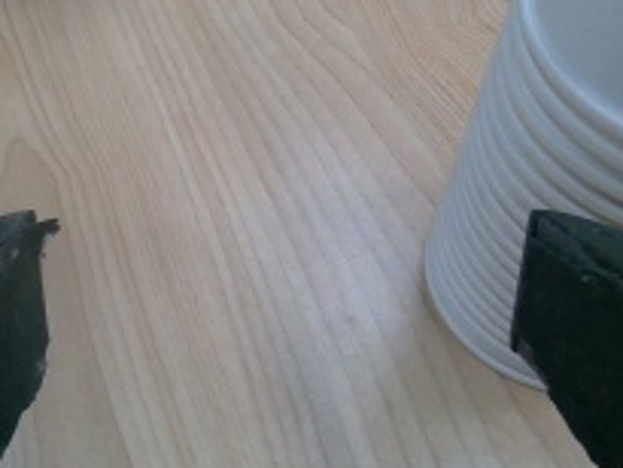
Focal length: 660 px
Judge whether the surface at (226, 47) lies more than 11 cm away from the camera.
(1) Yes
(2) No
1
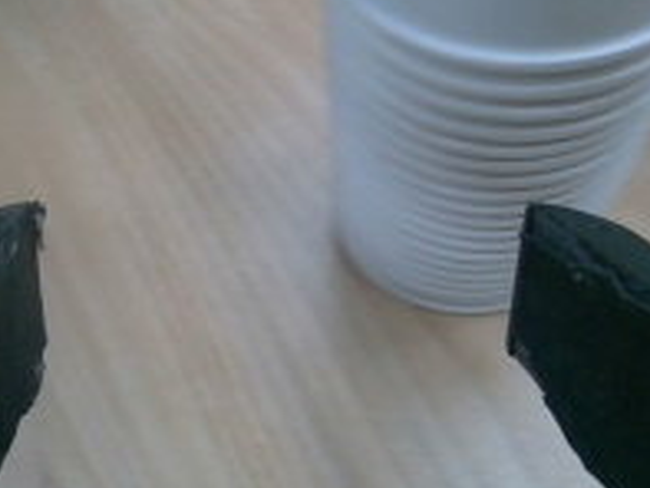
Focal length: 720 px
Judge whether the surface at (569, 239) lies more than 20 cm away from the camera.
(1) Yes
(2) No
2
